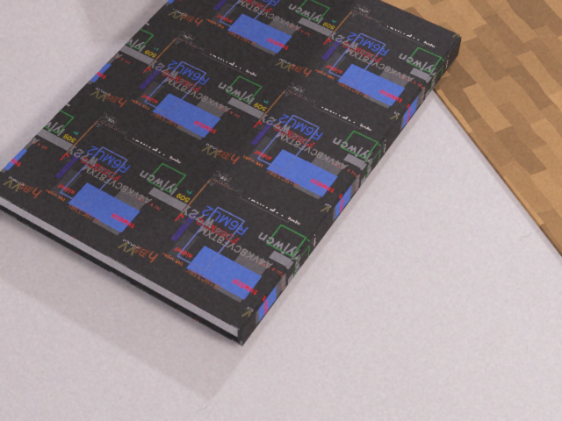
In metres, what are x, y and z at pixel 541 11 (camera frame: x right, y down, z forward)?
(0.123, -0.094, 0.547)

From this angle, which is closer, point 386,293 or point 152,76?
point 386,293

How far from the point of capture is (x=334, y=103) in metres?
0.50

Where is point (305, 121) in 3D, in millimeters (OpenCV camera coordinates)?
(10, -38, 489)

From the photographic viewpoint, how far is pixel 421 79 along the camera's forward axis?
0.50 m

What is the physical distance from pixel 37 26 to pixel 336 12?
13.9 cm

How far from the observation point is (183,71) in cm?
50.5

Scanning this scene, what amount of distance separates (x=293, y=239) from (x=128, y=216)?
6.6 cm

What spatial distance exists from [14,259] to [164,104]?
0.299 ft

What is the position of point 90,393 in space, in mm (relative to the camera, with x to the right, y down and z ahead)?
(-71, 68, 429)

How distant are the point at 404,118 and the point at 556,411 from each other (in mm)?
142

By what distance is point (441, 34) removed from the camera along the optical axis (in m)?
0.52

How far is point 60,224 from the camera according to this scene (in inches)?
17.98

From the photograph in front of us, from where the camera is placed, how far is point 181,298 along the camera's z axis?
0.44 meters

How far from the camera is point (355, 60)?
20.09 inches

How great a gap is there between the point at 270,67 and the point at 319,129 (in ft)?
0.13

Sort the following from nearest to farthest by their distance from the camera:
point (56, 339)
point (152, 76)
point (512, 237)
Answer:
point (56, 339) < point (512, 237) < point (152, 76)

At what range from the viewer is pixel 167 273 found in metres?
0.44

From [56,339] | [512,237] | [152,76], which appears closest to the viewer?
[56,339]

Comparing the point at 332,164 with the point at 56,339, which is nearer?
the point at 56,339

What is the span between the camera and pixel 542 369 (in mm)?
437
